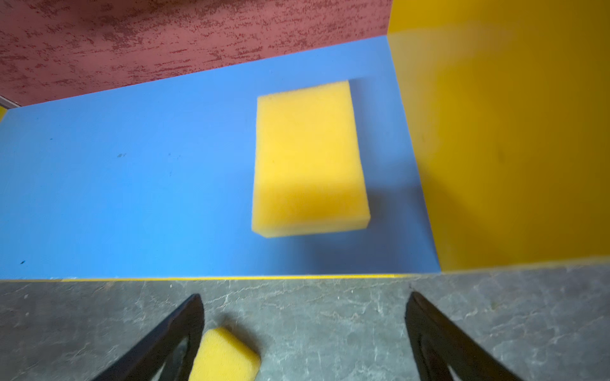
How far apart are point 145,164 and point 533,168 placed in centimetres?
25.8

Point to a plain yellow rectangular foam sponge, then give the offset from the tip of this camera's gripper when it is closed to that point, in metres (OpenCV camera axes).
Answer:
[308, 159], offset (0.004, -0.067, 0.045)

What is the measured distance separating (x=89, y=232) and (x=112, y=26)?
0.36 m

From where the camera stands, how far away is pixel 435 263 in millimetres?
129

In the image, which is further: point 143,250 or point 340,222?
point 143,250

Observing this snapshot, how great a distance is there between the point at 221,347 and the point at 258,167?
0.21 meters

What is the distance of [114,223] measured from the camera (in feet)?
0.61

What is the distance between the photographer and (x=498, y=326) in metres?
0.22

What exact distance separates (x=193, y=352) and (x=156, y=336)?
26mm

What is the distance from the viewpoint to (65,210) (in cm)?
20.2

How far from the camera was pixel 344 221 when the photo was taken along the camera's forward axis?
12.5 centimetres

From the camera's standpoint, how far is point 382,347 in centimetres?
23.5

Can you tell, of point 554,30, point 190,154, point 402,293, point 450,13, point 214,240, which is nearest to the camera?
point 554,30

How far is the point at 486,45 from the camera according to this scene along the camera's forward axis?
0.251 ft

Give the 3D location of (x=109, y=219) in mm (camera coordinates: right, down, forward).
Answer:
(-169, 27, 188)

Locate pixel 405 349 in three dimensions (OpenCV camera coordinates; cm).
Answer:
(11.2, 16.4, 23.1)

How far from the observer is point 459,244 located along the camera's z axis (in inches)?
4.16

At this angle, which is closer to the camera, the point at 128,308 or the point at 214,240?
the point at 214,240
